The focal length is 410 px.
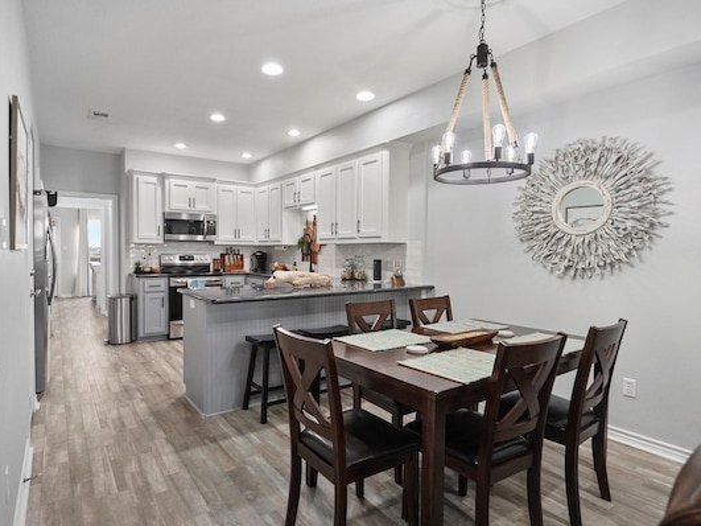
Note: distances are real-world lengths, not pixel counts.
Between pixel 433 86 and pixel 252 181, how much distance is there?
3.95m

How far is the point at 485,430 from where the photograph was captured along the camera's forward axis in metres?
1.66

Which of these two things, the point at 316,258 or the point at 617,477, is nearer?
the point at 617,477

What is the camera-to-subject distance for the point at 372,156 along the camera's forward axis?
4415 millimetres

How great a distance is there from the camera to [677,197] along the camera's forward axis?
2.71 meters

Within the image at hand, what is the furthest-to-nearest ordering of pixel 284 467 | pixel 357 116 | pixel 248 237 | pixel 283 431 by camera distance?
pixel 248 237 > pixel 357 116 > pixel 283 431 > pixel 284 467

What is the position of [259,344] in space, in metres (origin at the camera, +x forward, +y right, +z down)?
(3.15, -0.71, 0.63)

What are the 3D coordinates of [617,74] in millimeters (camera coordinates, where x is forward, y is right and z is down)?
(2764, 1708, -1213)

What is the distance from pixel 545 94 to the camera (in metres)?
3.03

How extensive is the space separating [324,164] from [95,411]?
3536 mm

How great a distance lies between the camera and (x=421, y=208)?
169 inches

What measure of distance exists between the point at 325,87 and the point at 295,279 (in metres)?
1.78

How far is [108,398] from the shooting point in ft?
11.2

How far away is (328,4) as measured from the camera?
97.6 inches

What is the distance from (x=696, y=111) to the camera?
264 cm

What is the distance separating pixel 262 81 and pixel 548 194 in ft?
8.36

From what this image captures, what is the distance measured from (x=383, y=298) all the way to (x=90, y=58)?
10.5 ft

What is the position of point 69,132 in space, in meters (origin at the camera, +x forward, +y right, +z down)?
(4.89, -3.51, -1.62)

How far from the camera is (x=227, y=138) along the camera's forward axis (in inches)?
208

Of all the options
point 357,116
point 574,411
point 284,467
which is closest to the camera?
point 574,411

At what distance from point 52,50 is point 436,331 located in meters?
3.40

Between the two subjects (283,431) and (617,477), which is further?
(283,431)
